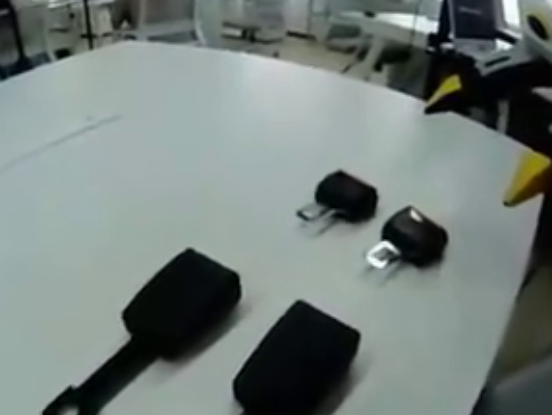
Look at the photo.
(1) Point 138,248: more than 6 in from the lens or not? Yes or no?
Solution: yes
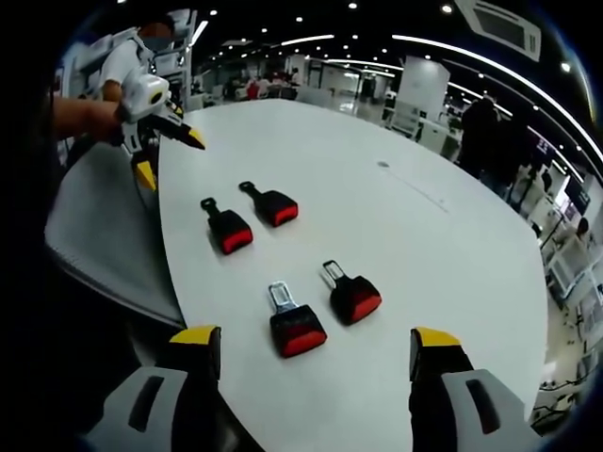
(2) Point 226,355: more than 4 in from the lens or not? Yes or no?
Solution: yes
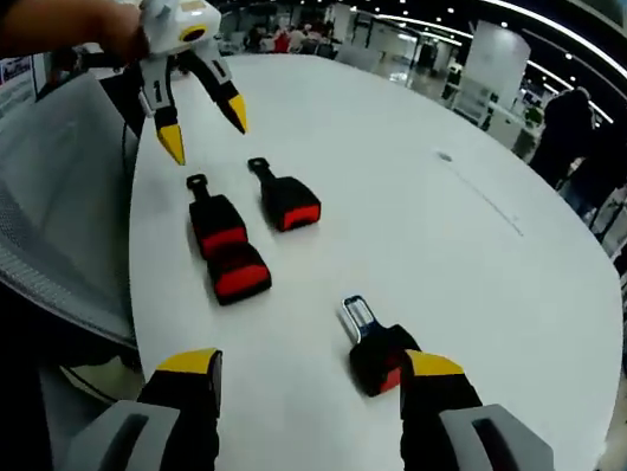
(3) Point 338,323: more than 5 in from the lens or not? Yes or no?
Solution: yes
